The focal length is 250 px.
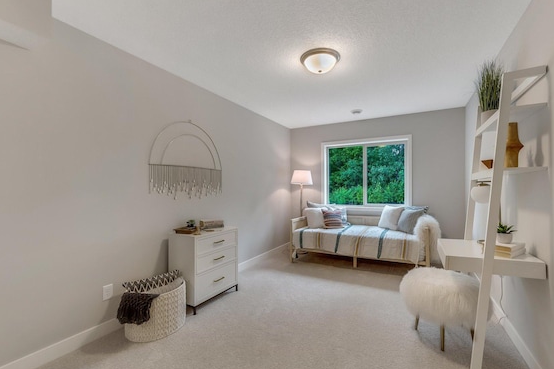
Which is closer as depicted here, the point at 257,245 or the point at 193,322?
the point at 193,322

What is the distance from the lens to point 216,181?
3172 millimetres

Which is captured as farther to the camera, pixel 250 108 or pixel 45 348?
pixel 250 108

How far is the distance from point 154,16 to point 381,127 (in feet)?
11.7

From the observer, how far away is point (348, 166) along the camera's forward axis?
457cm

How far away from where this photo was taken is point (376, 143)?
427 cm

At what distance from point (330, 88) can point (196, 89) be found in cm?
159

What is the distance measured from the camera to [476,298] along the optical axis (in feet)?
5.16

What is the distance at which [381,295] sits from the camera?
261 centimetres

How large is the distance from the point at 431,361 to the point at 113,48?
344cm

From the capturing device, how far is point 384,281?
3006 millimetres

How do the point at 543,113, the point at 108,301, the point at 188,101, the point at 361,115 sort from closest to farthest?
the point at 543,113 → the point at 108,301 → the point at 188,101 → the point at 361,115

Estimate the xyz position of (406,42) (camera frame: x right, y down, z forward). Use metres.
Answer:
(1.08, -1.18, 1.98)

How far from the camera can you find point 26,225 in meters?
1.73

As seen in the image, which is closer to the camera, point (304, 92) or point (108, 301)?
point (108, 301)

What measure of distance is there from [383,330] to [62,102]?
3038 millimetres

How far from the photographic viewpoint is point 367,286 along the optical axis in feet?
9.39

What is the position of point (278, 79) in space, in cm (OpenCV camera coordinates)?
(3, -117, 276)

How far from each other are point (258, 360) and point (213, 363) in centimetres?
30

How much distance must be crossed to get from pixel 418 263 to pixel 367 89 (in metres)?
2.34

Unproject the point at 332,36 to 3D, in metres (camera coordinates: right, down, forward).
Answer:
(0.45, -1.18, 1.95)

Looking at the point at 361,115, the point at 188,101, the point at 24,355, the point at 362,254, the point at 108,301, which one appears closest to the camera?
the point at 24,355

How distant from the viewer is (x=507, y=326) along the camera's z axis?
1.81 meters
